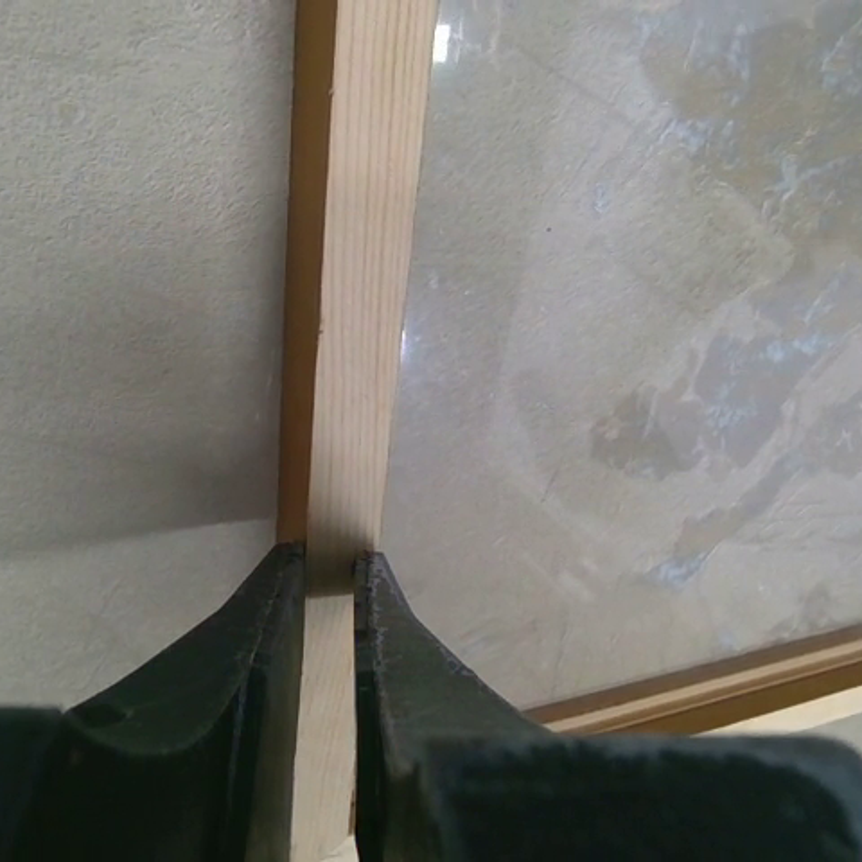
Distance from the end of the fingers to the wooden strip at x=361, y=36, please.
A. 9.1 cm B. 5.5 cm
A. 9.1 cm
